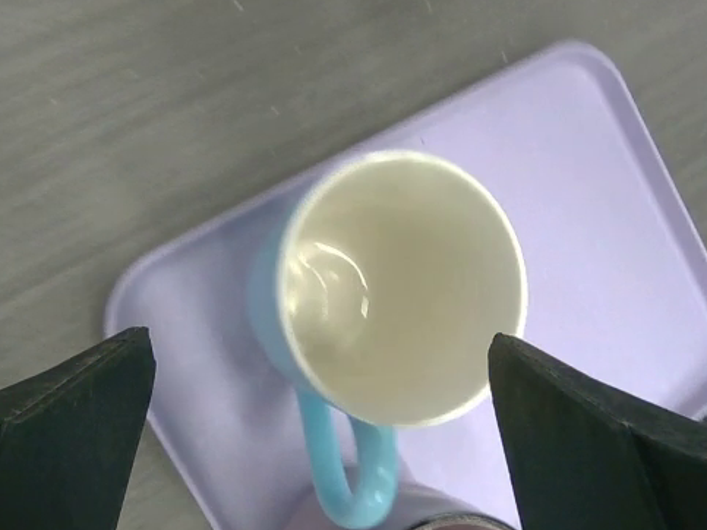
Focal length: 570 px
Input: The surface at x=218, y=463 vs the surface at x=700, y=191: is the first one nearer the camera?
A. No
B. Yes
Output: B
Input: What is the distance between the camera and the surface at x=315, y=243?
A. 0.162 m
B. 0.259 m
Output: B
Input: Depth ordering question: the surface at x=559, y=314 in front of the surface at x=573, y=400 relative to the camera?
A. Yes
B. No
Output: B
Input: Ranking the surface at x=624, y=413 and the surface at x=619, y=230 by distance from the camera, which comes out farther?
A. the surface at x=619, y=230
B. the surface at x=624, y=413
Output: A
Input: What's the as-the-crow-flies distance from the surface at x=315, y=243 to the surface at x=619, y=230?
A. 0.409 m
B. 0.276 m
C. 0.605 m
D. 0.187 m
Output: D
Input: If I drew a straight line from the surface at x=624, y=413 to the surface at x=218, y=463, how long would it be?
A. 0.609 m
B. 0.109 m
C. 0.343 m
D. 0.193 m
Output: D
